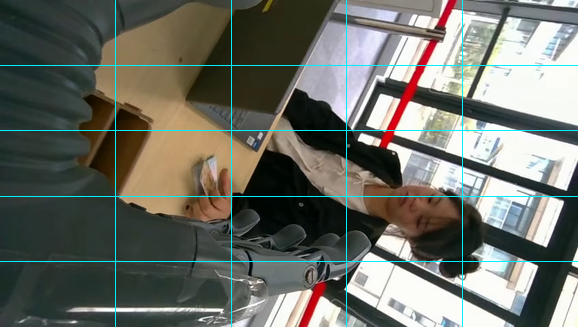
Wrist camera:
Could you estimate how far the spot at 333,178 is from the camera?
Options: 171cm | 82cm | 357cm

82cm

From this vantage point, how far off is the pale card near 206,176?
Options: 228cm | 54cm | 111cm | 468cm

54cm

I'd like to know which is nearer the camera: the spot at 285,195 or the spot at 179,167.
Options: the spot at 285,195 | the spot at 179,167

the spot at 179,167

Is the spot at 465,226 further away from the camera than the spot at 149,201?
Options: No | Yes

Yes

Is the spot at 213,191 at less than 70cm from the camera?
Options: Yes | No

Yes

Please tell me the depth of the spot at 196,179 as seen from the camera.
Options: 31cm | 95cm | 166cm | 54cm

54cm

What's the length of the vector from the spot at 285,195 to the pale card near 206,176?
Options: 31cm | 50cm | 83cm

31cm

